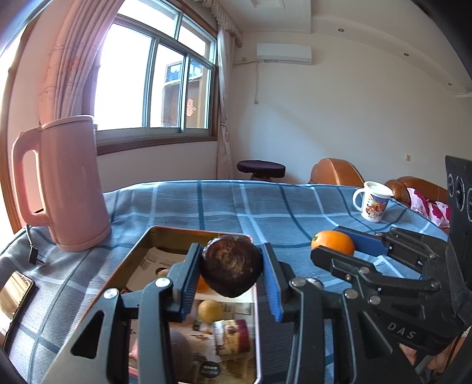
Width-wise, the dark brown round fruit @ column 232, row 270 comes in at 38 millimetres.
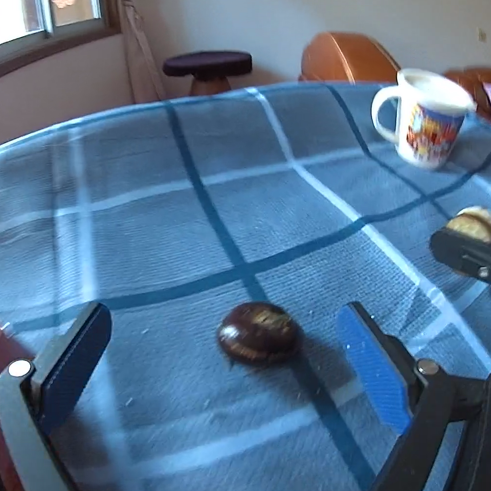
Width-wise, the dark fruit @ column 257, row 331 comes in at 41 millimetres.
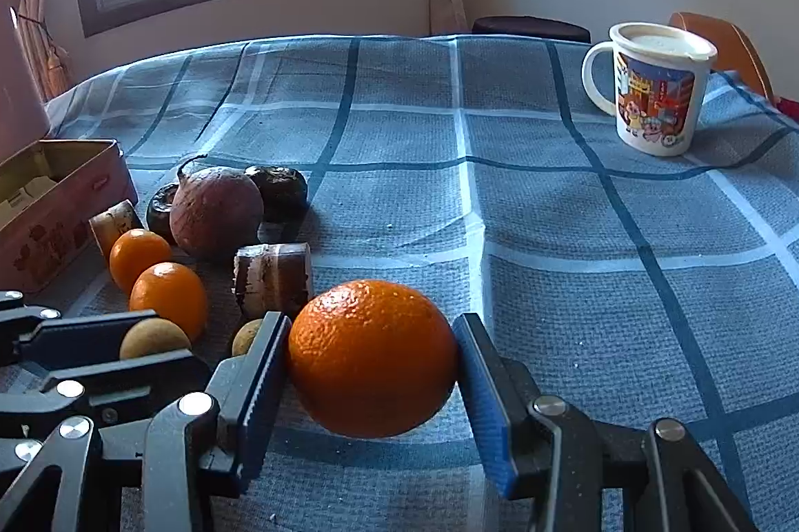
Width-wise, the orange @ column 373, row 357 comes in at 43 millimetres.
